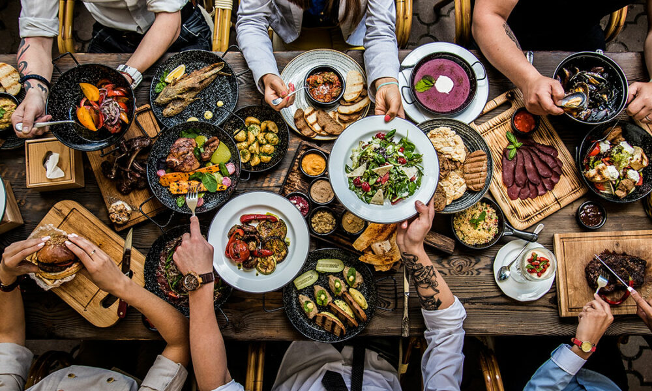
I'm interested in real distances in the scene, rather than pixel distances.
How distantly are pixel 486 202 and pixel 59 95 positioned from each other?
2855mm

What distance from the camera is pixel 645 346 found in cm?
392

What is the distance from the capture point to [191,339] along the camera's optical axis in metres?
2.04

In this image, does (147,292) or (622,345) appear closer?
(147,292)

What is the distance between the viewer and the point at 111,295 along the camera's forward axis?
2252mm

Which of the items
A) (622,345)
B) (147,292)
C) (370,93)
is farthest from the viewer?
(622,345)

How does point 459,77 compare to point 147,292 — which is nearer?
point 147,292

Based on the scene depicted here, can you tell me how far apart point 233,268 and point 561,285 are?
219 cm

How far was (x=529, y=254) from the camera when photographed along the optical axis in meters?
2.24

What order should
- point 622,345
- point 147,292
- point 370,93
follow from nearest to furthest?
1. point 147,292
2. point 370,93
3. point 622,345

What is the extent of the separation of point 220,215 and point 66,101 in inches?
47.5

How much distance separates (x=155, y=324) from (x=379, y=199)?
1561 mm

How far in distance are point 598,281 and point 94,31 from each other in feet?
14.7

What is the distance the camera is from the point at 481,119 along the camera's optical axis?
252cm

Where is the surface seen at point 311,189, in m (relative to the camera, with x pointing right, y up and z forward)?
(-0.10, 0.04, 2.39)

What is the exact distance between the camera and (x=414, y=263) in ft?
7.20

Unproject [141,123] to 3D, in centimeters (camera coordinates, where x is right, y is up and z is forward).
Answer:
(-129, 51, 244)

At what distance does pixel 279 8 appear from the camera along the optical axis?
2.76m

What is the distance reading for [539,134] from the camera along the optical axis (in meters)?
2.50

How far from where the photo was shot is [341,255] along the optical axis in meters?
2.37

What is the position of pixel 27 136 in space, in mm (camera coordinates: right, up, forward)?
(-1910, 378, 2221)

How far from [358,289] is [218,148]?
1.34m

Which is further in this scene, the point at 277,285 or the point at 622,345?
the point at 622,345
